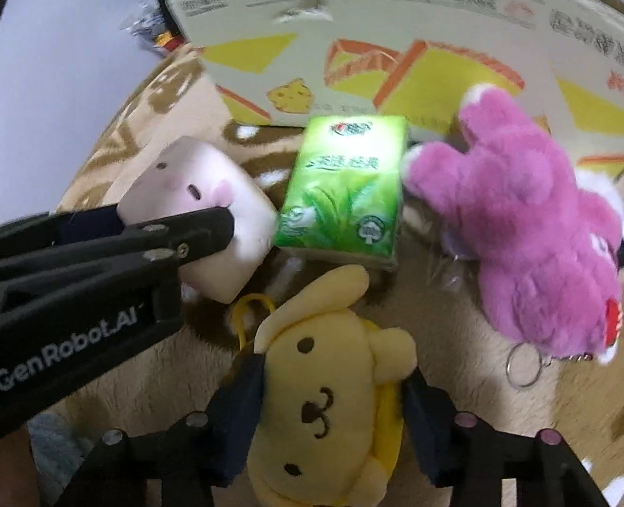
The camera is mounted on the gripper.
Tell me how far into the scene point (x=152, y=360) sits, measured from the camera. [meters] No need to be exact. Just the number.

0.15

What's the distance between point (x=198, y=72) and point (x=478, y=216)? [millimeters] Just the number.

320

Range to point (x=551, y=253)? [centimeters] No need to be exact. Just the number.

8

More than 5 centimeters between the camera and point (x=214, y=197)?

Yep.

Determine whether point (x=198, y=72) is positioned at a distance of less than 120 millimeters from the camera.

Nope.

